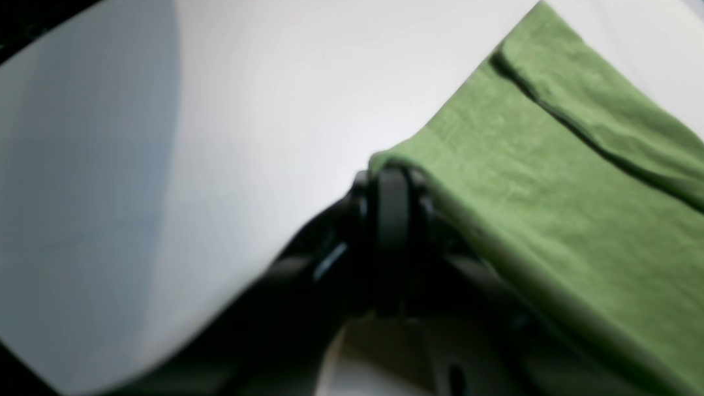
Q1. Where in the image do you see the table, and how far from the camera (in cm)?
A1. (x=216, y=107), 22.7 centimeters

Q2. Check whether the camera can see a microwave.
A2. no

